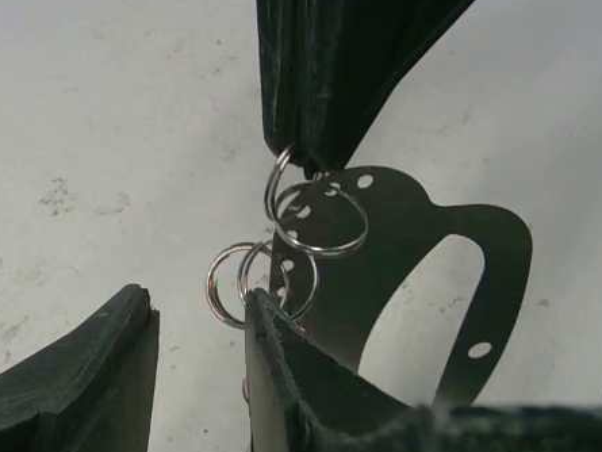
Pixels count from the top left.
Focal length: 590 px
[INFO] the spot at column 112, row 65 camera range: 499 millimetres.
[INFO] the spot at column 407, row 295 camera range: 332 millimetres.
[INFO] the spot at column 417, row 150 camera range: 405 millimetres.
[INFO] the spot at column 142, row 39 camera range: 520 millimetres.
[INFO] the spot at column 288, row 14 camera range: 125 millimetres.
